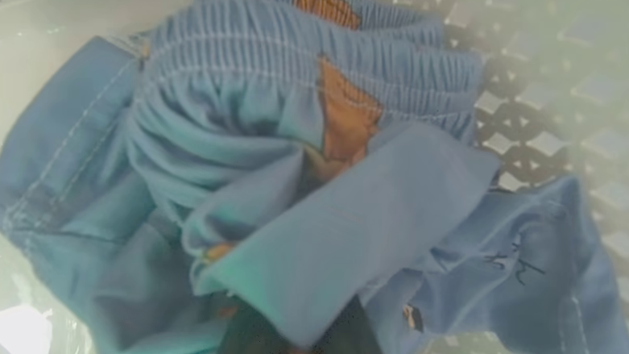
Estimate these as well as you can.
Please give distance of the surface at <22, 97> from the surface at <6, 289>.

104mm

Need depth of the surface at <47, 351> from the camera.

208mm

Report the depth value at the surface at <51, 344>.

208mm

Work out how far the surface at <22, 97> is from the camera's viewpoint.

176mm

